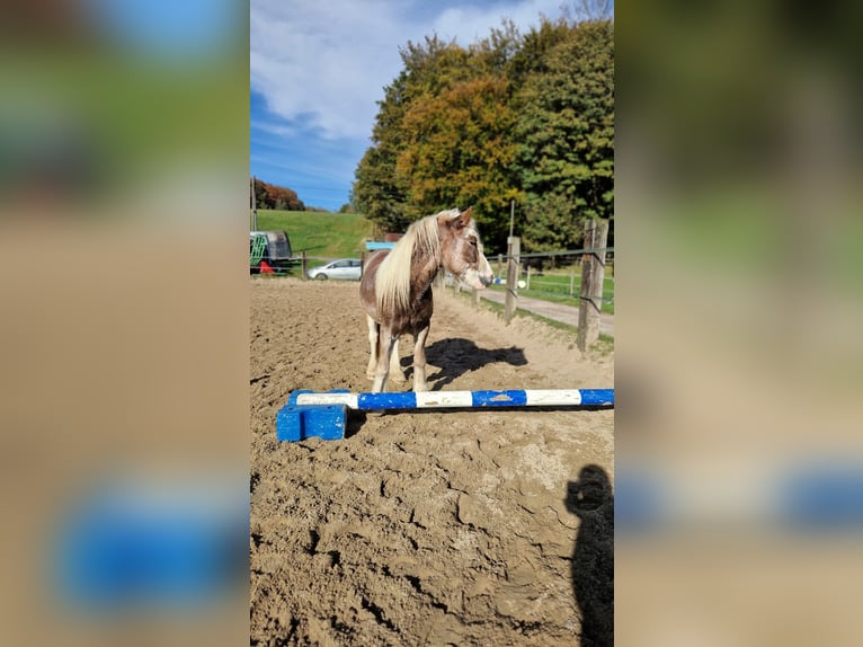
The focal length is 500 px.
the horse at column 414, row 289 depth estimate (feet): 12.5
